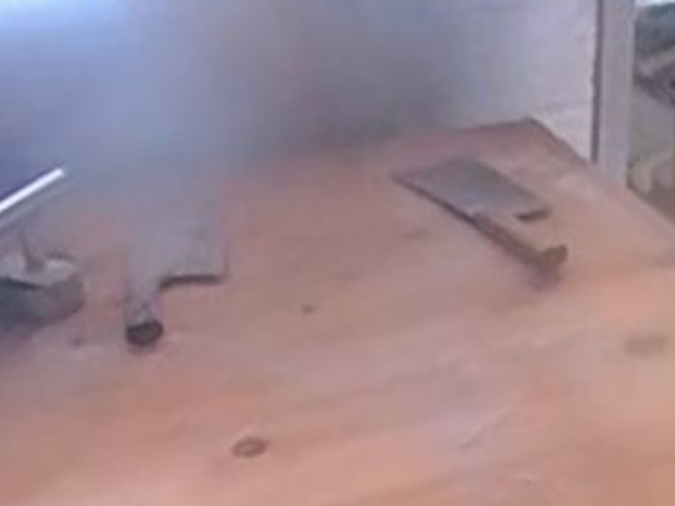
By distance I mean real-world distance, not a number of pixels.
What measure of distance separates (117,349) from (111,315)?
2.48 inches

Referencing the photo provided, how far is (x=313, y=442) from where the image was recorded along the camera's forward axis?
1075 mm

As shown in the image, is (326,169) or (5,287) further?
(326,169)

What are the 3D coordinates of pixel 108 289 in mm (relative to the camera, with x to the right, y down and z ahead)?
(-210, 34, 1346)

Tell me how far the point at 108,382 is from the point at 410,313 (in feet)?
0.86

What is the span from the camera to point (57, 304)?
128.2cm

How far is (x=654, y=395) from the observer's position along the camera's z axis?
1095 millimetres

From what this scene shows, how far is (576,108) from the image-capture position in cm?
178.5

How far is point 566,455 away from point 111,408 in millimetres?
352

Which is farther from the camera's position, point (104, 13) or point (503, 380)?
point (104, 13)

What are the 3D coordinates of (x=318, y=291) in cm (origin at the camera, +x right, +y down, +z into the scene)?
(-1.7, 3.5, 130.0)

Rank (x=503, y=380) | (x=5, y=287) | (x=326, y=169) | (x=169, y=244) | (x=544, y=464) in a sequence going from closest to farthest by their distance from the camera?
1. (x=544, y=464)
2. (x=503, y=380)
3. (x=5, y=287)
4. (x=169, y=244)
5. (x=326, y=169)

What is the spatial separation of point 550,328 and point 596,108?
2.129 feet

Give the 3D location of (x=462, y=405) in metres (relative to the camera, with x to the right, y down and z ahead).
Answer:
(0.097, 0.119, 1.103)

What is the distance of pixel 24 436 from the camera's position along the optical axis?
1.09 meters

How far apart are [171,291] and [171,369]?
133 millimetres

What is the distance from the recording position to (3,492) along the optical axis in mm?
1028

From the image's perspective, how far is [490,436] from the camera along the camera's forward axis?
1.06 meters

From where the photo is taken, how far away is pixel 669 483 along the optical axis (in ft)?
3.26

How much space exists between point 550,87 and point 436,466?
83.0cm

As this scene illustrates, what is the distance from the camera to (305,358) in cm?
116.8

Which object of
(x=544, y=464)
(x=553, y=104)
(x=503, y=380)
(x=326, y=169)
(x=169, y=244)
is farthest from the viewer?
(x=553, y=104)
